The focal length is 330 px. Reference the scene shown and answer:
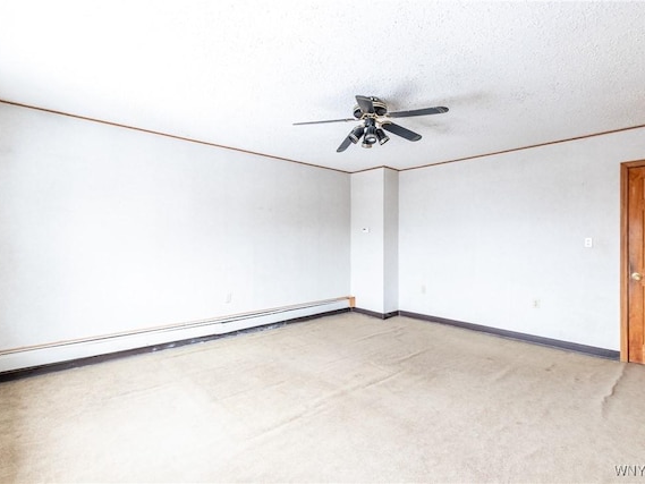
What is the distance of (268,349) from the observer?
387 cm

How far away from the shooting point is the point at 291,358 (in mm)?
3588

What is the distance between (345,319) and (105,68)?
4.34 metres

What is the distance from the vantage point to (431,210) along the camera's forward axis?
5276 millimetres

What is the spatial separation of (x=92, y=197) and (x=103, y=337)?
1.44 metres

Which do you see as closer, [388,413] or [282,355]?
[388,413]

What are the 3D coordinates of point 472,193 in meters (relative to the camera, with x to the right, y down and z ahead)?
(2.17, -0.71, 4.83)

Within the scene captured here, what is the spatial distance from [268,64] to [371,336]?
3.46 metres

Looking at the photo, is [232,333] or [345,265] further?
[345,265]

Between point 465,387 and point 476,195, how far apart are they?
112 inches

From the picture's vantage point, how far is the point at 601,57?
220 centimetres

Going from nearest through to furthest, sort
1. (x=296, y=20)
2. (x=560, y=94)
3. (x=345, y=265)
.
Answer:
1. (x=296, y=20)
2. (x=560, y=94)
3. (x=345, y=265)

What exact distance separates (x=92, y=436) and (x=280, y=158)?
3823 mm

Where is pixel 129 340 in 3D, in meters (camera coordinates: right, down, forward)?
(-2.08, 1.06, 3.54)

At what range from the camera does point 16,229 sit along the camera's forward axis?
2.97 meters

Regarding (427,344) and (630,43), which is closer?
(630,43)

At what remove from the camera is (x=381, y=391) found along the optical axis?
2.82 meters

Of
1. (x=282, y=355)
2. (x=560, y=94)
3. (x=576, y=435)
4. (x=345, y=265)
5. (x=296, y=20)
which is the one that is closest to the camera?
(x=296, y=20)

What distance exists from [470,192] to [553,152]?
1.08m

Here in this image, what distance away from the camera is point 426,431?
2241 millimetres

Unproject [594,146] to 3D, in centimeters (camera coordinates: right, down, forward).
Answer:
(309, -108, 380)

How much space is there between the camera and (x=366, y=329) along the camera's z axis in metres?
4.78

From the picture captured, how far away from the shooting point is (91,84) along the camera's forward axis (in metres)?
2.60
